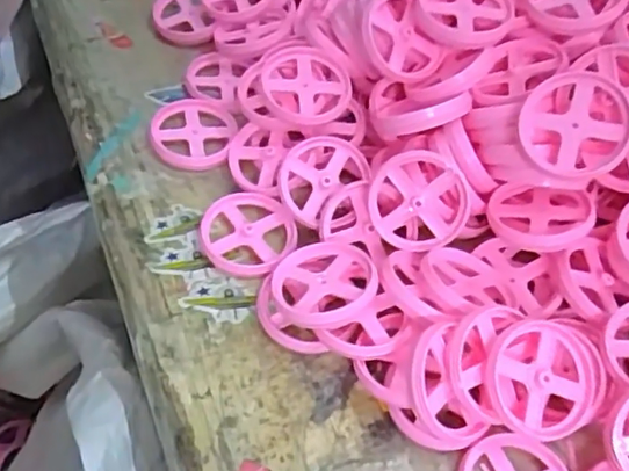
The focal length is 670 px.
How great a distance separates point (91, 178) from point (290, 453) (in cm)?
24.2

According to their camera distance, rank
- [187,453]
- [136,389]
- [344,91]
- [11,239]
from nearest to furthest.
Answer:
[187,453] → [136,389] → [344,91] → [11,239]

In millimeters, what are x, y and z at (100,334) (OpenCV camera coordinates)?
(-154, 71, 480)

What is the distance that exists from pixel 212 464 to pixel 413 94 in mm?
278

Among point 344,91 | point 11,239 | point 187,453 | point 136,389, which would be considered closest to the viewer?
point 187,453

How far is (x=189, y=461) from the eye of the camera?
36.5cm

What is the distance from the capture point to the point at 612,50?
40.9 centimetres

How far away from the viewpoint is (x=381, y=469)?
1.221 feet

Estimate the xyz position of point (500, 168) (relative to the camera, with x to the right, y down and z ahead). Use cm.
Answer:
(12.2, -4.4, 43.7)

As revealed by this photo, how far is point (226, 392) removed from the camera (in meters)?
0.390

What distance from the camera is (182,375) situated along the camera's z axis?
15.44 inches

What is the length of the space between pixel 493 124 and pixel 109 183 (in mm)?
267

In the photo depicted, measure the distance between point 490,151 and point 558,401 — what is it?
0.535ft

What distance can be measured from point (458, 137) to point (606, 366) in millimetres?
172

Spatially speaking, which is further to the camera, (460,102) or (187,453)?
(460,102)

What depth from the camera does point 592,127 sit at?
15.74 inches

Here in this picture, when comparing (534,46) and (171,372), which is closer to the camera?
(171,372)

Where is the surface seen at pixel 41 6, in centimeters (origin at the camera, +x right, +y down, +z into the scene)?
(-24.4, -20.5, 59.7)

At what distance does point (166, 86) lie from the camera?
54.4 cm

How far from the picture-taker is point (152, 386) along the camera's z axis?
390mm

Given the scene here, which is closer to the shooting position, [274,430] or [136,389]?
[274,430]

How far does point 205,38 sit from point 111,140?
0.140m

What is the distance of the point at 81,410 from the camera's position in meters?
0.408
